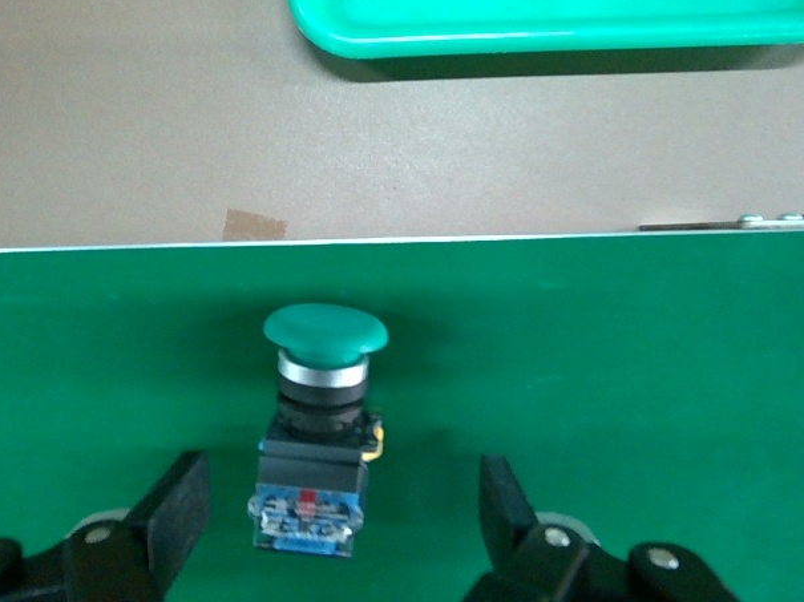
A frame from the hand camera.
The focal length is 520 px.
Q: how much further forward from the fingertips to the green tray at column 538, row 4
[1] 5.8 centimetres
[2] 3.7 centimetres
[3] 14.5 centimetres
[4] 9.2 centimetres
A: [4] 9.2 centimetres
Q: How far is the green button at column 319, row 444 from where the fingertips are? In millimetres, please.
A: 18 millimetres
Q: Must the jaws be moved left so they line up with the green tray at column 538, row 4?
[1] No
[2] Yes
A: [1] No
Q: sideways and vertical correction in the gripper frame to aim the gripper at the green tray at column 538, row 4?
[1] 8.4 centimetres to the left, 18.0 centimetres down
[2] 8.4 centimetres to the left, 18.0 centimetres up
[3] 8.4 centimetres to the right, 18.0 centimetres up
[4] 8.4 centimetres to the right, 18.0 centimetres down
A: [3] 8.4 centimetres to the right, 18.0 centimetres up
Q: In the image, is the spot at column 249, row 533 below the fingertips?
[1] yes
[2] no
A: [1] yes
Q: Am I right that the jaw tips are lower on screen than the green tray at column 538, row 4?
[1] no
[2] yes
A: [2] yes
